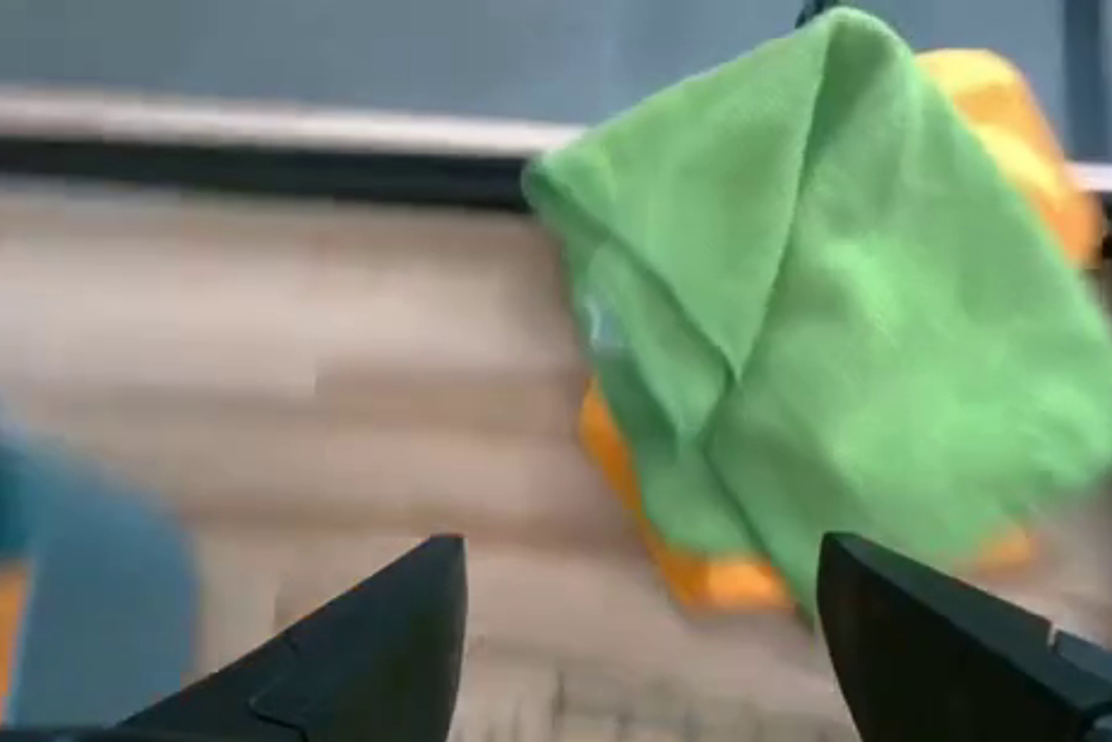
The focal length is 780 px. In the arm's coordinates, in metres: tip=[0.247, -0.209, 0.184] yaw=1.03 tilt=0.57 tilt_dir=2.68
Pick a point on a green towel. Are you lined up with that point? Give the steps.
Green towel: at (865, 363)
Going straight down, the gripper lands at: (634, 588)
Offset right in the image: about 0.080 m
Offset up in the image: about 0.076 m
Image right, in the arm's axes = (cos(yaw), sin(yaw)) = (cos(1.03), sin(1.03)) = (0.515, 0.857)
Image up, in the arm's axes = (-sin(yaw), cos(yaw)) = (-0.857, 0.515)
Move = offset right * image right + offset up * image up = 0.080 * (0.515, 0.857) + 0.076 * (-0.857, 0.515) = (-0.024, 0.108) m
New position = tip + move = (0.247, -0.209) + (-0.024, 0.108) = (0.223, -0.101) m
Distance to move = sqrt((-0.024)^2 + 0.108^2) = 0.111 m
Lined up (within 0.02 m)? 0.111 >= 0.02, so no
